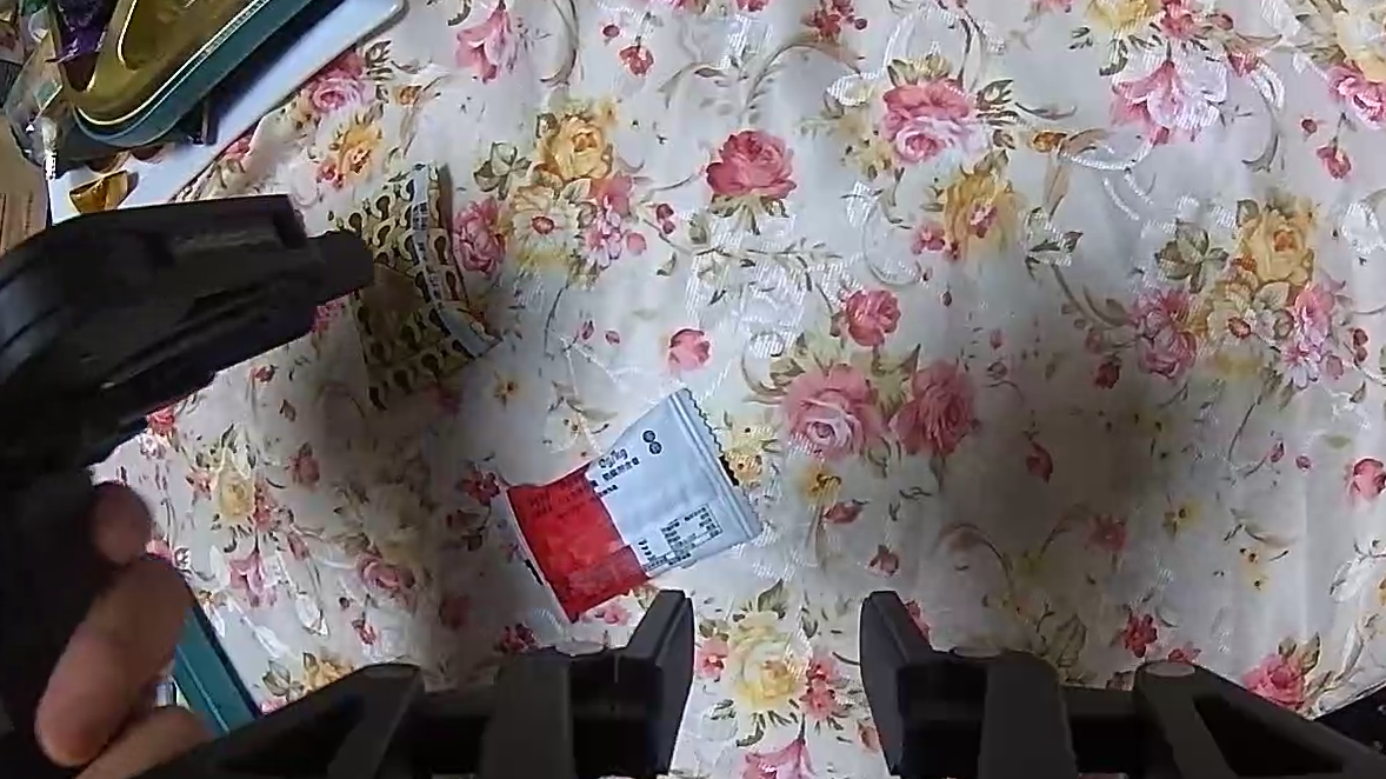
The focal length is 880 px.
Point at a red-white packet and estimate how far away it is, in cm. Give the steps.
Location: (651, 507)
Opposite edges: (596, 457), (662, 573)
Apparent size = √((662 - 596)² + (573 - 457)²) = 133 px
True size ≈ 4.0 cm
Depth = focal length · true size / apparent size = 880 · 4.0 / 133 = 26.5 cm
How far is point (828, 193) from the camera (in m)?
0.252
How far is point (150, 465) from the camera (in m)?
0.319
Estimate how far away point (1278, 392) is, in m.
0.227
